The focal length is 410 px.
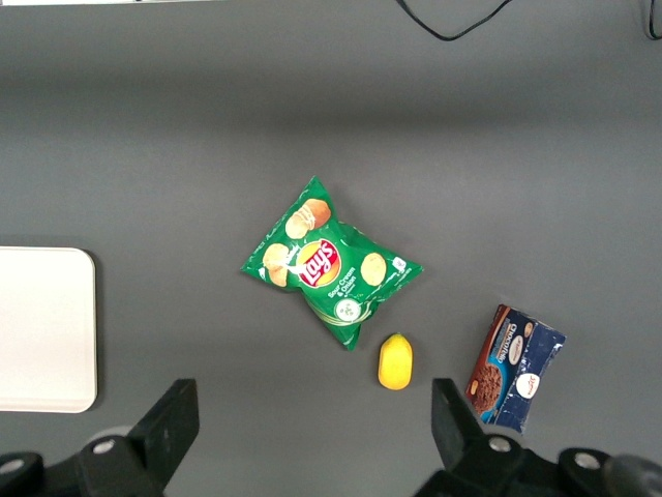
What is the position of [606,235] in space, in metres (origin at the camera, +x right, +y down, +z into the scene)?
(0.389, -0.014, 0.598)

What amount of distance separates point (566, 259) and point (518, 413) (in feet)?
0.75

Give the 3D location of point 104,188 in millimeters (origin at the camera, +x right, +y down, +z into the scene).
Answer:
(-326, -79, 579)

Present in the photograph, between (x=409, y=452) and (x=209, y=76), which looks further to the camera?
(x=409, y=452)

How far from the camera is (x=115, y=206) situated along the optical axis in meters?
0.58

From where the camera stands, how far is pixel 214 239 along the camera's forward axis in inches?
23.11

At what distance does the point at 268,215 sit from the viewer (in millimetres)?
587

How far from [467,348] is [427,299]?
0.10 m

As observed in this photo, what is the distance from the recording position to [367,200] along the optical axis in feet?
1.93

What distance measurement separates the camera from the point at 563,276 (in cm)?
60.1

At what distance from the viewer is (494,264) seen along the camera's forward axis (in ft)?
1.96

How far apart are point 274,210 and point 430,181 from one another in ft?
0.74

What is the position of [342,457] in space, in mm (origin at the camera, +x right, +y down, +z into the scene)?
(8, 320, 624)

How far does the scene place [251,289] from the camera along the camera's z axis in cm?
59.5

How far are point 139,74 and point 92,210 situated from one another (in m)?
0.20

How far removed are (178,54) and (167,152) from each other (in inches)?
5.29

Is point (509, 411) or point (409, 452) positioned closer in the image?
point (509, 411)

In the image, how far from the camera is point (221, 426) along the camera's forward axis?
61.4cm

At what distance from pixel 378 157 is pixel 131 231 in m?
0.36

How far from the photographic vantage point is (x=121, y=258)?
0.59 meters

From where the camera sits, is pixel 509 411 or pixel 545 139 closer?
pixel 509 411
